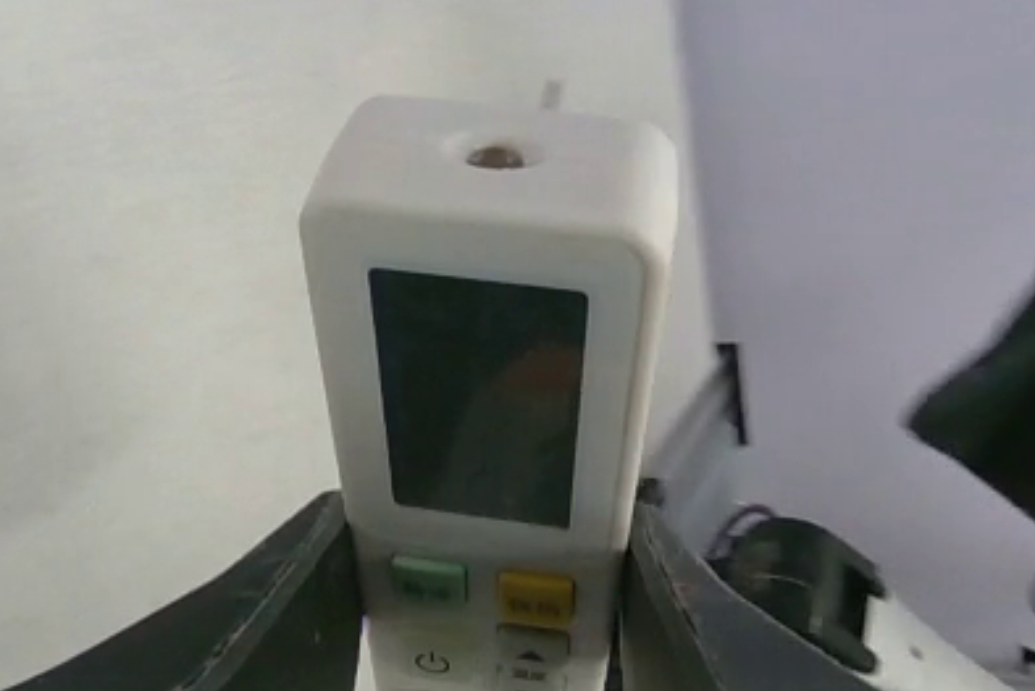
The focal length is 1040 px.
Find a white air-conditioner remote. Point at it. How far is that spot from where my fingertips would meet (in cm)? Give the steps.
Where the fingertips would meet: at (487, 522), depth ~ 14.9 cm
White air-conditioner remote: at (489, 248), depth ~ 9.4 cm
Ahead = object depth - fingertip depth = 9.4 - 14.9 = -5.5 cm
Right of the fingertips ~ 0.2 cm
Down from the fingertips ~ -3.1 cm
Total distance = sqrt(ahead**2 + right**2 + down**2) = sqrt((-5.5)**2 + 0.2**2 + (-3.1)**2) = 6.3 cm
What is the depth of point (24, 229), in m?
0.268
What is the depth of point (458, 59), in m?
0.462
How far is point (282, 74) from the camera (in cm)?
35.8
